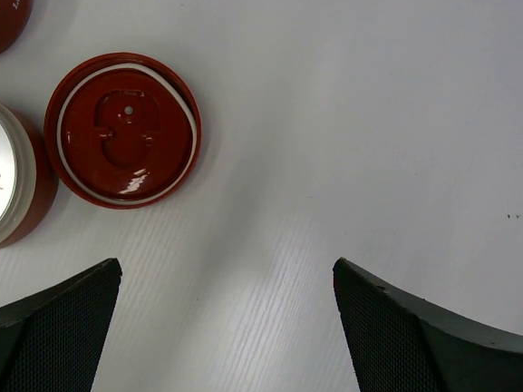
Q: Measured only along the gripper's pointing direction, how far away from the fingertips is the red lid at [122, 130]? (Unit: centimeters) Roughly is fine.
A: 15 cm
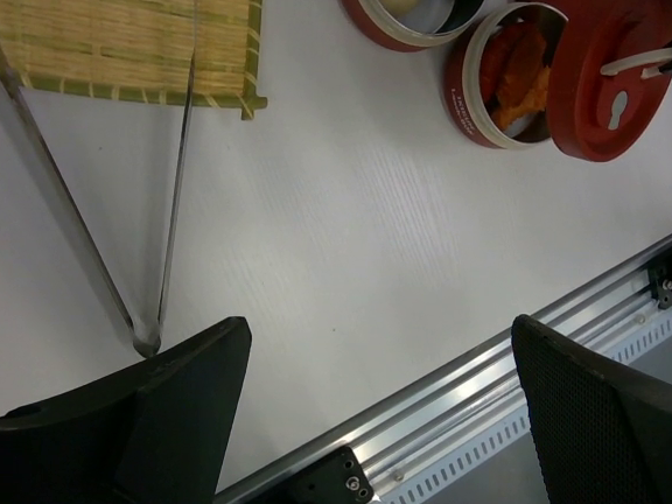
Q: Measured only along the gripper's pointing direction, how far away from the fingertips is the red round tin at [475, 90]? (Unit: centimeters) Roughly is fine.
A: 26 cm
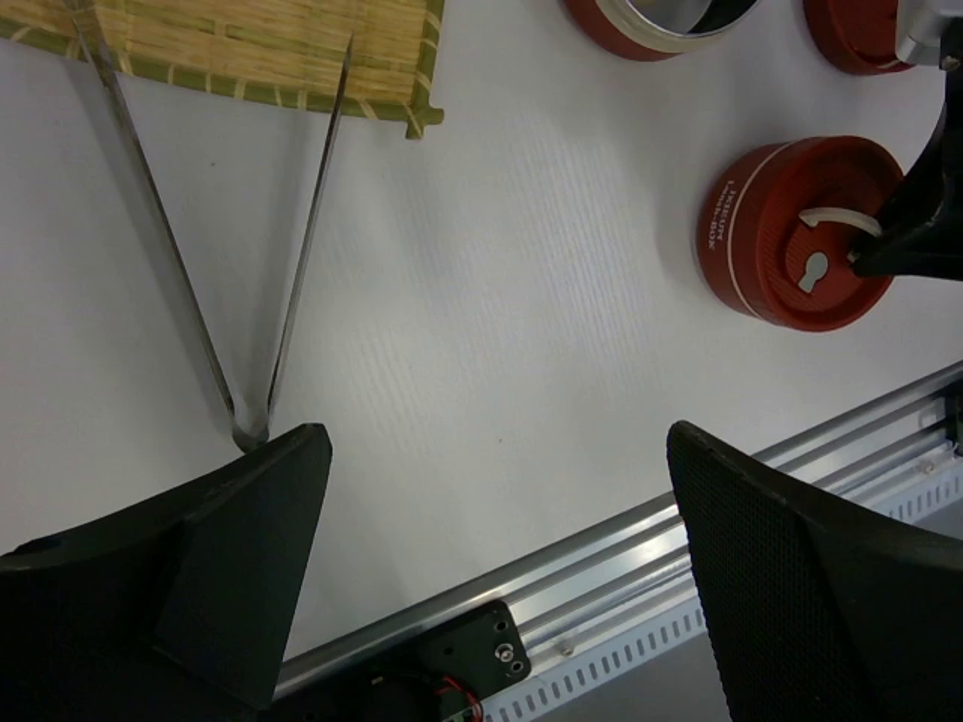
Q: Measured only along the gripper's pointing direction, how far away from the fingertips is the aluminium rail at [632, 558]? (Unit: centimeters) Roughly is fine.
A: 9 cm
